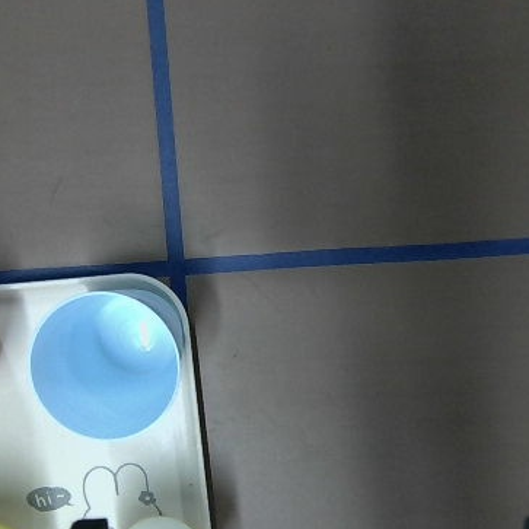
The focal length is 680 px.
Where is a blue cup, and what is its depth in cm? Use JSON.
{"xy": [102, 353], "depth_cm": 41.6}
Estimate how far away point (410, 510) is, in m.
0.43
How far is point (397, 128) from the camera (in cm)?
40.2
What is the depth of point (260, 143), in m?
0.40
